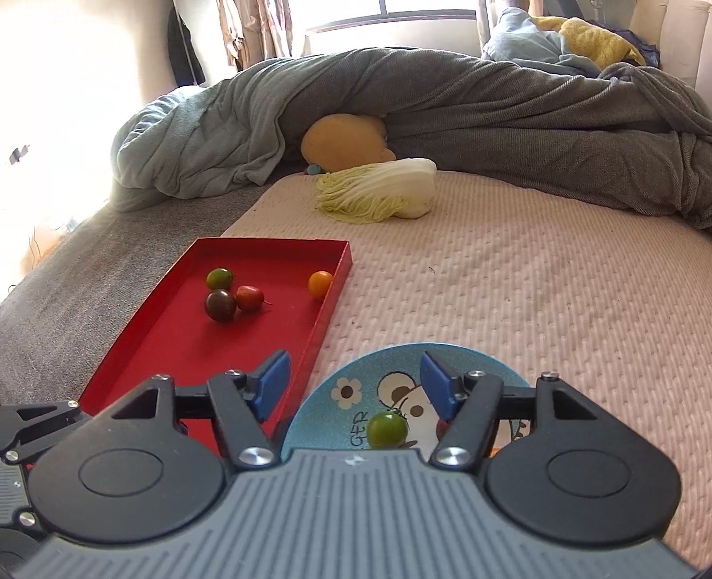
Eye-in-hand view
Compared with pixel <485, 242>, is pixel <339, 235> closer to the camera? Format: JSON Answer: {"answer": false}
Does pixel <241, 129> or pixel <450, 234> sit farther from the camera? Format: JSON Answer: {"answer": "pixel <241, 129>"}
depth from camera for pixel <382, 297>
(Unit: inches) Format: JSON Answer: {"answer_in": 14.5}
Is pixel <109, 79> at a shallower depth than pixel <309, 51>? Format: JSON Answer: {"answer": true}
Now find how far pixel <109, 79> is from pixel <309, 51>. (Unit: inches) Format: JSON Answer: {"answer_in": 56.5}
